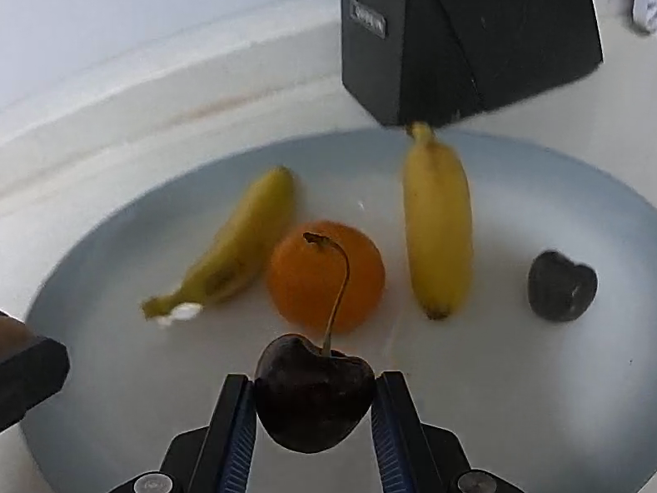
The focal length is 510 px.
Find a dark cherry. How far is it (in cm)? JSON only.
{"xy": [561, 286], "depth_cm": 18.5}
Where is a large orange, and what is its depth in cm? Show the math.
Position in the image: (306, 271)
Opposite edges: (275, 249), (377, 305)
Span in pixels = sqrt((377 - 275)^2 + (305 - 249)^2) = 116 px
Real span ≈ 4.6 cm
Depth = focal length * real span / span in pixels = 510 * 4.6 / 116 = 20.2 cm
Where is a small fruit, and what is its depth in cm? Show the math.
Position in the image: (436, 193)
Opposite edges: (405, 223), (471, 219)
Span in pixels = sqrt((471 - 405)^2 + (223 - 219)^2) = 66 px
Real span ≈ 2.9 cm
Depth = focal length * real span / span in pixels = 510 * 2.9 / 66 = 22.4 cm
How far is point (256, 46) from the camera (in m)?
0.340
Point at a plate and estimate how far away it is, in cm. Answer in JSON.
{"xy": [575, 410], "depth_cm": 17.0}
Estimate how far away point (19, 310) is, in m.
0.272
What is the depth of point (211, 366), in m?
0.218
